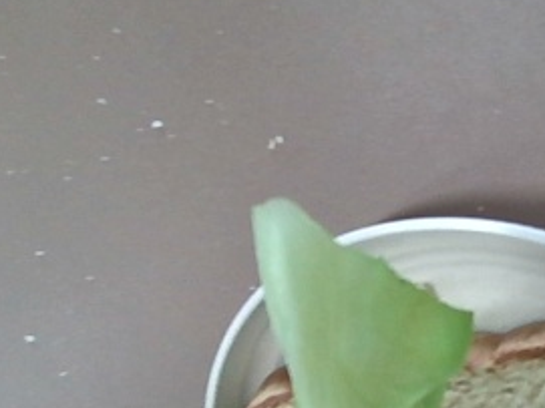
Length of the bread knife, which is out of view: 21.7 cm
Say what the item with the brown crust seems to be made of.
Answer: It seems to be made of baked dough, like bread.
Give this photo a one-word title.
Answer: Sandwich
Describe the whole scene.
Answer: A pale green leaf is in front of a round, white-rimmed dish that holds bread with a brown crust. The dish sits on a plain greyish-brown surface scattered with small pale crumbs.
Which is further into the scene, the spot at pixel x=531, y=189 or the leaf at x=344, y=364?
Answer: In terms of distance to the camera, between the spot at pixel x=531, y=189 and the leaf at x=344, y=364 the larger belongs to the spot at pixel x=531, y=189.
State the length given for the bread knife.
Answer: 21.7 cm
